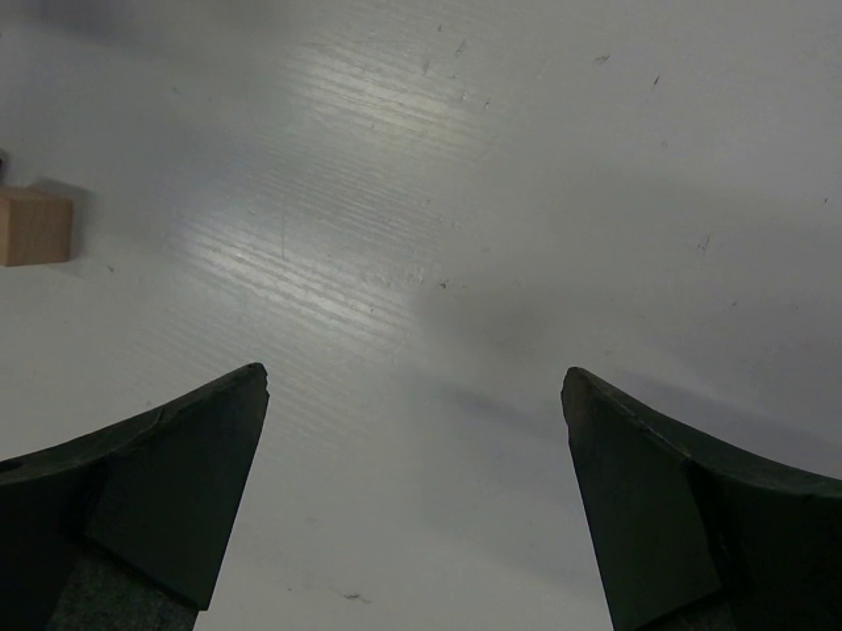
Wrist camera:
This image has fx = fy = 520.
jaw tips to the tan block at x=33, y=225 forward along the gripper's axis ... 4in
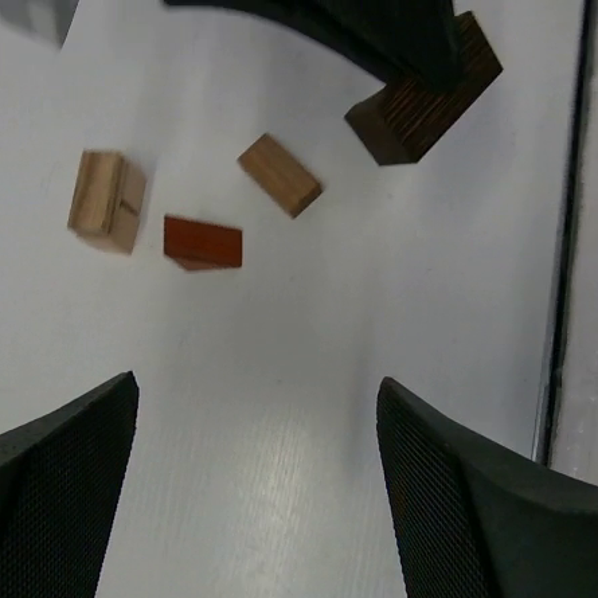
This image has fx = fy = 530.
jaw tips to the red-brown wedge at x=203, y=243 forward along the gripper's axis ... 8in
